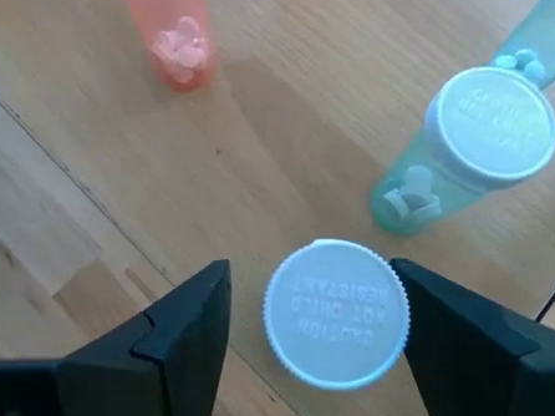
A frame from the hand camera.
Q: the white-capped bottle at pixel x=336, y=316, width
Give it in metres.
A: Roughly 0.027m.
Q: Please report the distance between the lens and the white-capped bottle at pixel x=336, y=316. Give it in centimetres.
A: It's roughly 7.2cm from the lens.
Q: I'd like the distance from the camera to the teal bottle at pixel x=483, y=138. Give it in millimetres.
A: Its depth is about 83mm.
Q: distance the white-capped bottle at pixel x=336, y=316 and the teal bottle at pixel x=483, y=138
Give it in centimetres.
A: It's about 4.8cm.
